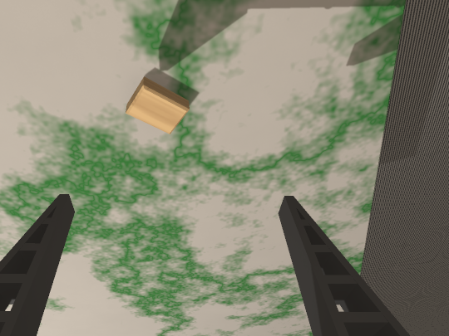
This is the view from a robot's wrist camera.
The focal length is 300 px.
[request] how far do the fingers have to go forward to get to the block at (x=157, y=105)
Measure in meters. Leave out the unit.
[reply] 0.070
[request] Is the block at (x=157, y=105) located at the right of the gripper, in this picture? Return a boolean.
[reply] false
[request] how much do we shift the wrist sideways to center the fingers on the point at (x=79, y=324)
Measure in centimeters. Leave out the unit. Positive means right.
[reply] -15.9
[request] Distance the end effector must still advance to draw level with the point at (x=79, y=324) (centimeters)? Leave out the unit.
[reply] 8.8
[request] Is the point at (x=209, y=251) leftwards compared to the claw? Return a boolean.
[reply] false
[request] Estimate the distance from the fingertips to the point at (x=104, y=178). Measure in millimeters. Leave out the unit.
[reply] 124
